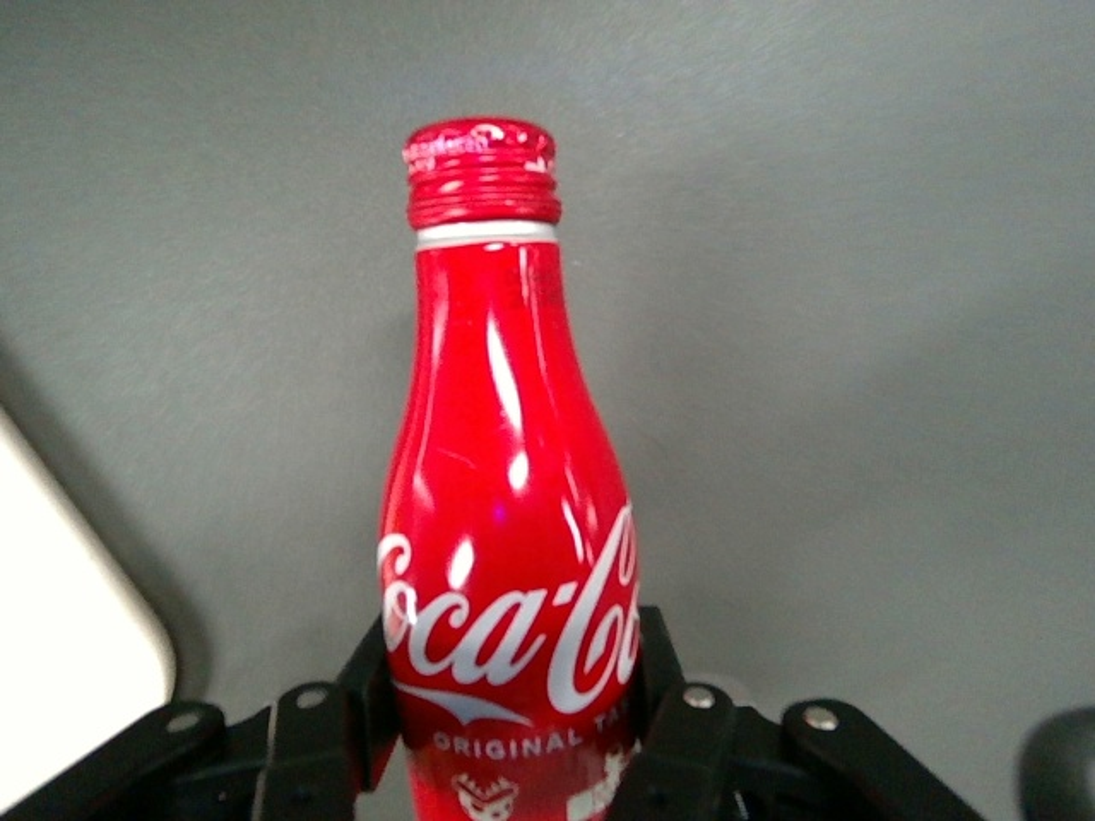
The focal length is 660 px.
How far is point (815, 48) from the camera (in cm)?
20.9
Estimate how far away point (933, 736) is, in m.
0.251
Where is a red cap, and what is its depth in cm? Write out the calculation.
Location: (476, 166)
Endpoints: (410, 174), (554, 168)
Size in the image = √((554 - 410)² + (174 - 168)²) = 144 px
Real size ≈ 2.5 cm
Distance = focal length × real size / size in the image = 660 × 2.5 / 144 = 11.5 cm
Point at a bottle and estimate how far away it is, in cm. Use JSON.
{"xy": [507, 560], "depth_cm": 11.1}
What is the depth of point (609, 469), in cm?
12.3
